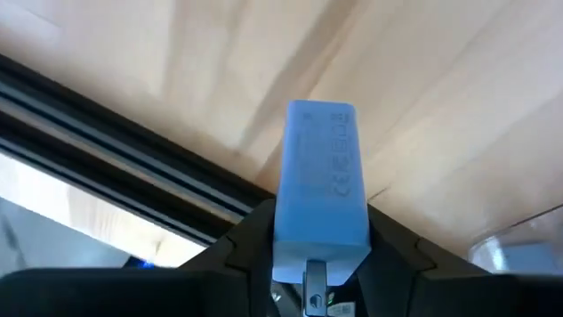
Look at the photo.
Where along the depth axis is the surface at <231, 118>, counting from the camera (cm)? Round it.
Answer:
Depth: 18cm.
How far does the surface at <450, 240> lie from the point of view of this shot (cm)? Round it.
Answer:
The surface at <450, 240> sits about 20cm away.
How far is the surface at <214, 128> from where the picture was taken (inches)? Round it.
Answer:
Roughly 7in from the viewpoint.
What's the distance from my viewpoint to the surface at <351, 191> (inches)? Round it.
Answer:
About 3in from the camera.
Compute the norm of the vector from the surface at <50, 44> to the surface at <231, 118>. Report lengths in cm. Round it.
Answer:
Roughly 12cm.
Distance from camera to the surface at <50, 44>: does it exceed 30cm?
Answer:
No.
